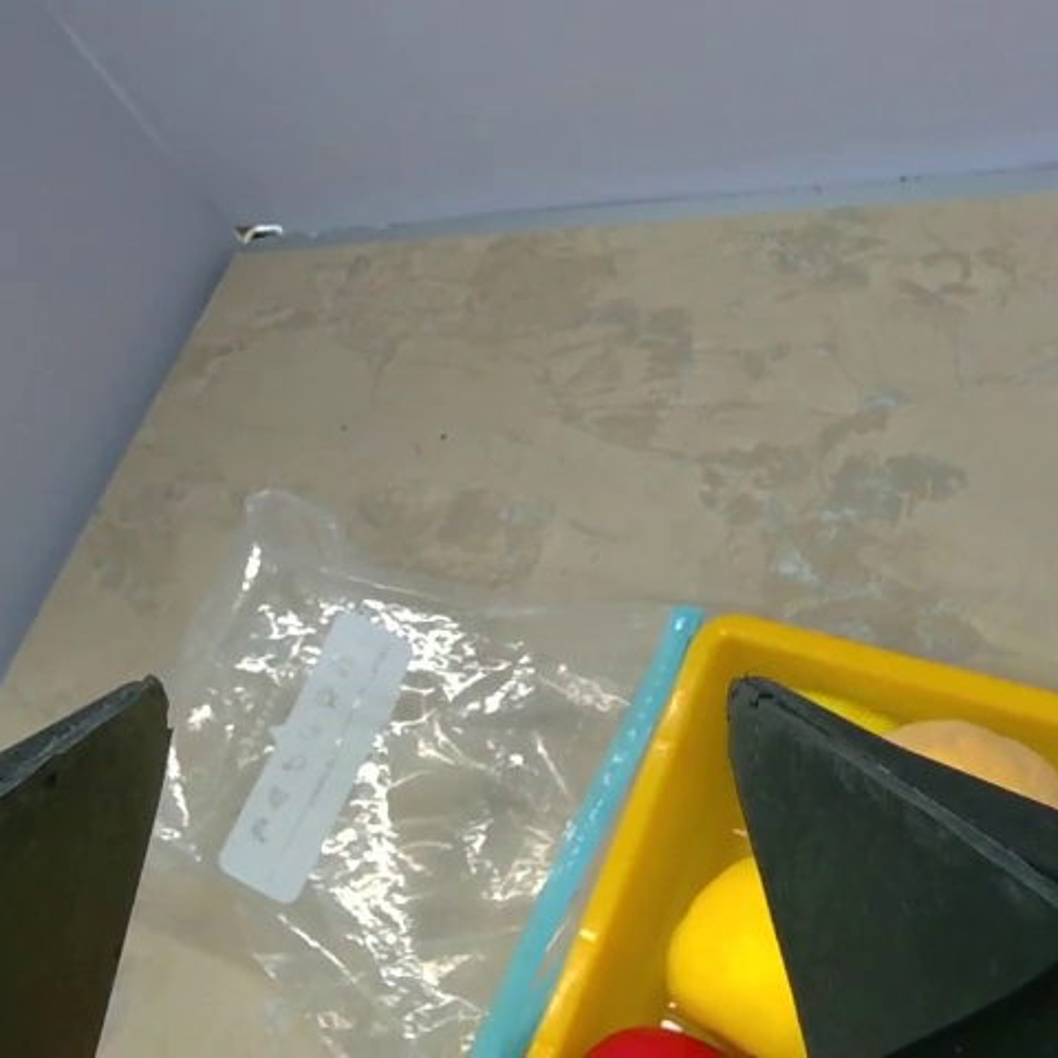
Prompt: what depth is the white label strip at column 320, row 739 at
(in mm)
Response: I'd say 545mm.

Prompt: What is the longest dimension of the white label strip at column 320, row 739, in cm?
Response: About 16cm, I think.

